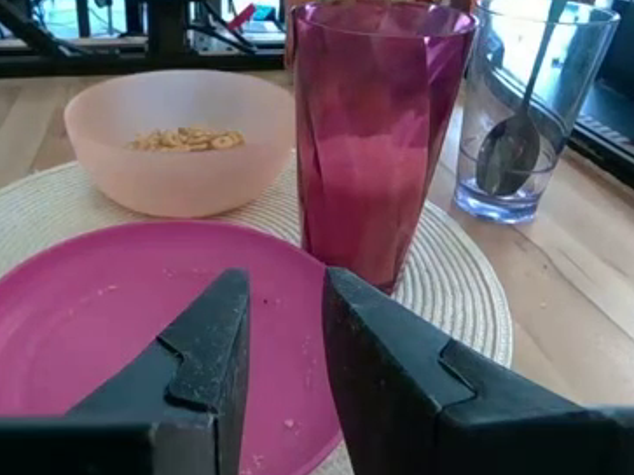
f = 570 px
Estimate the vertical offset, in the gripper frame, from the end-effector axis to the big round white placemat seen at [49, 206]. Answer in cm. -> It's 9.7 centimetres down in the gripper's frame.
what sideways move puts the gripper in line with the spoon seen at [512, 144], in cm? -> Best guess: 17.2 centimetres to the right.
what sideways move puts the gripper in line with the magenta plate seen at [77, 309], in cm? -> Best guess: 10.6 centimetres to the left.
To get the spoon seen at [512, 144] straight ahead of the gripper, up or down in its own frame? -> Shift down.
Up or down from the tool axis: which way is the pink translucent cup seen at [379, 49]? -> Move the gripper up.
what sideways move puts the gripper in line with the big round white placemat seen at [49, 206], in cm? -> Best guess: 16.1 centimetres to the left.
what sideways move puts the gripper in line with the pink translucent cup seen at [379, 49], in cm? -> Best guess: 4.9 centimetres to the right.
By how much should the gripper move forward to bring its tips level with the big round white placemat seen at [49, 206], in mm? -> It's 307 millimetres.
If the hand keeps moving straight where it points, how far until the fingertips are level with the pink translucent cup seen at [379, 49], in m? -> Something like 0.171 metres.
